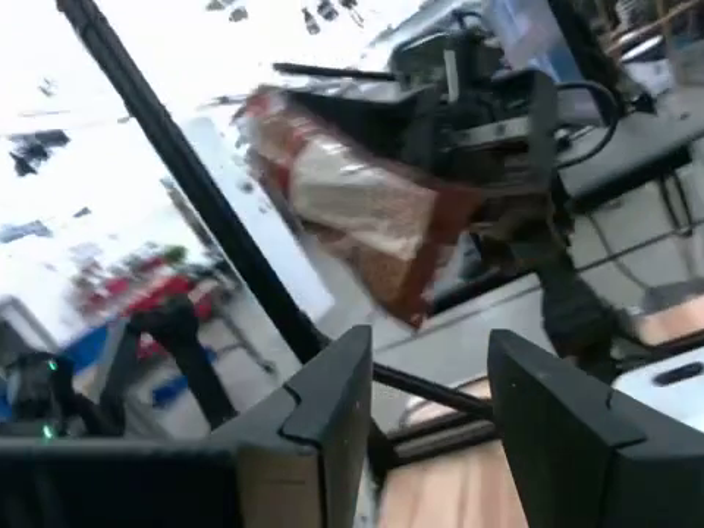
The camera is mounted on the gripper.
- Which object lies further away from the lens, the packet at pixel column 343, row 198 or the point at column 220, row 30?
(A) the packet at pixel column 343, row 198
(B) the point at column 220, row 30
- B
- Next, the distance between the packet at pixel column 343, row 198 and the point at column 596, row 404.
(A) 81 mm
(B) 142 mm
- B
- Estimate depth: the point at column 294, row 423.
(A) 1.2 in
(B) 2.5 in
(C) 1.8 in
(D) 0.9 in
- B
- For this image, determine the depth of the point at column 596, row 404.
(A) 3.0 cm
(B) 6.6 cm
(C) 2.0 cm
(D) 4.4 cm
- B
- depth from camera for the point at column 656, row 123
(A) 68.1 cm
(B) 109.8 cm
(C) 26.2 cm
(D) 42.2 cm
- B
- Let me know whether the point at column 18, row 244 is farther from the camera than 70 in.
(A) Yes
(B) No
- A
